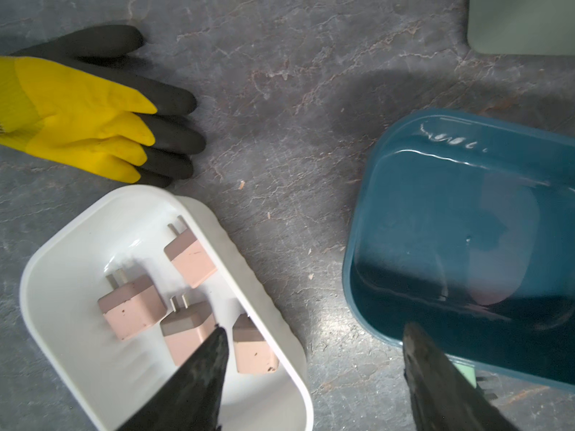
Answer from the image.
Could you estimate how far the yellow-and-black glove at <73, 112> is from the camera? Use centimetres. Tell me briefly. Around 22.2 cm.
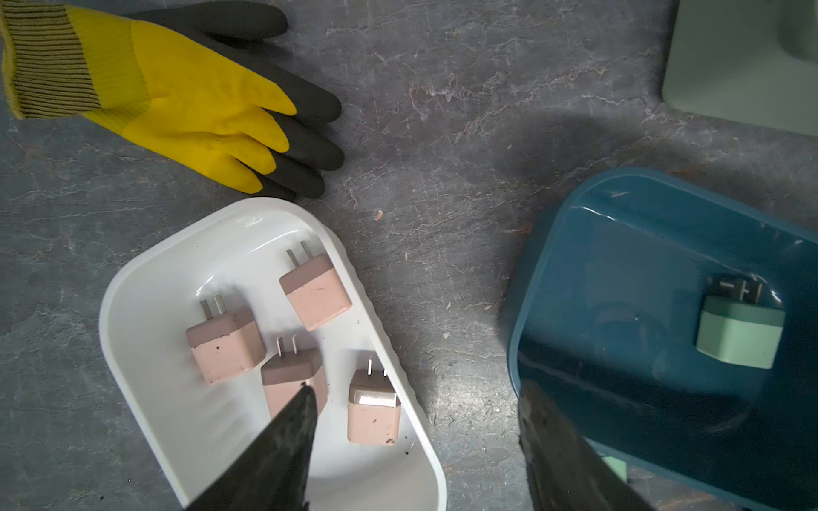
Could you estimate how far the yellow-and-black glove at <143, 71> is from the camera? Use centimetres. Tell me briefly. Around 20.6 cm.
